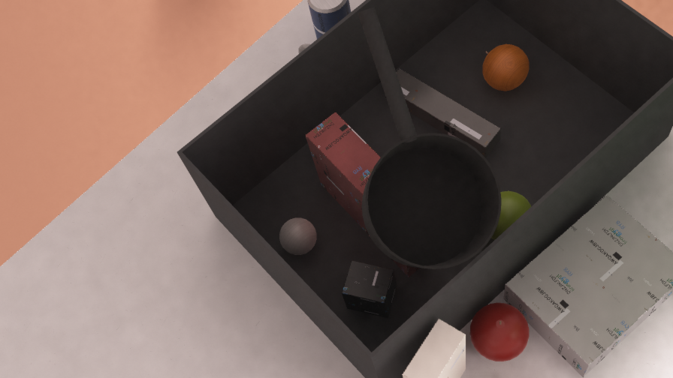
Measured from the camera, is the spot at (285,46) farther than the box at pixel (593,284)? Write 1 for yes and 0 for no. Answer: 1
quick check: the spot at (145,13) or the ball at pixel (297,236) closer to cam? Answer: The ball at pixel (297,236).
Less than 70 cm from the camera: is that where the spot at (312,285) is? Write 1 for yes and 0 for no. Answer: 0
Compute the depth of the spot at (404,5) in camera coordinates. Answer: ~140 cm.
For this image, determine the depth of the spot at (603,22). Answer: ~133 cm.
